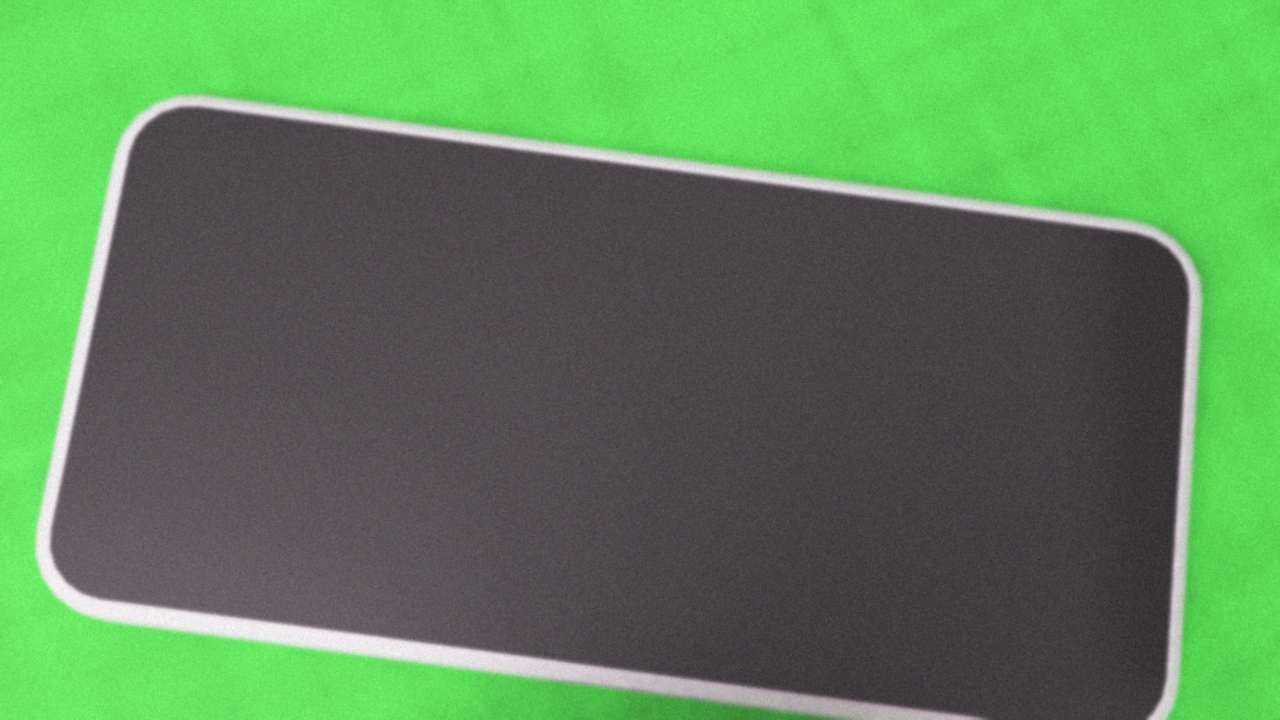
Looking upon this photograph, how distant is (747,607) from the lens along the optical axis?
0.263 metres

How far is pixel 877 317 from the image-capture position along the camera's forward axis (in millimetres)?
274

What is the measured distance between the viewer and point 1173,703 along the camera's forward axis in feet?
0.866

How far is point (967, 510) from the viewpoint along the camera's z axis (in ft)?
0.879

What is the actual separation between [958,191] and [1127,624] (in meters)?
0.068

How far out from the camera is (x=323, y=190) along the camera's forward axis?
0.905 ft

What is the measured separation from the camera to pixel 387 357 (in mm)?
270

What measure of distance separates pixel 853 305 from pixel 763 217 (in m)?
0.018

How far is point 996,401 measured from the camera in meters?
0.272

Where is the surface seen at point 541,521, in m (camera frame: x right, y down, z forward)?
(-0.013, 0.022, 0.265)

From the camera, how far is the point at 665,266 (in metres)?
0.275

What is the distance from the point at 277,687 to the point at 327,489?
28mm

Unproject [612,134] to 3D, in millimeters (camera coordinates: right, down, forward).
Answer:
(-4, -33, 288)

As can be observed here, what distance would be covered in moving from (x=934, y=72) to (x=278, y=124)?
0.098 meters

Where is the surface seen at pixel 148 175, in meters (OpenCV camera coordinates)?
(-0.070, -0.026, 0.275)

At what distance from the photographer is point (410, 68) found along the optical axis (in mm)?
290

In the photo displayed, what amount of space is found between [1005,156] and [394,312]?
0.307 feet

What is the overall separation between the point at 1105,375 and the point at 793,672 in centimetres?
6.1
